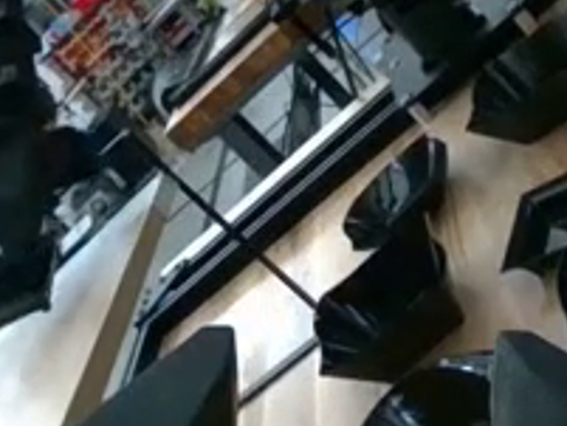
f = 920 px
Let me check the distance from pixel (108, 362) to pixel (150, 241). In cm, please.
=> 13.1 centimeters
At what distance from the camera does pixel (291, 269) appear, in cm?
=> 74.6 centimeters
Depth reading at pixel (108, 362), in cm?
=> 36.9 centimeters
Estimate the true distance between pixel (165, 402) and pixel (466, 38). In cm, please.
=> 70.5 centimeters
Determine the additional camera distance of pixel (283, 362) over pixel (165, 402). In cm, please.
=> 52.5 centimeters
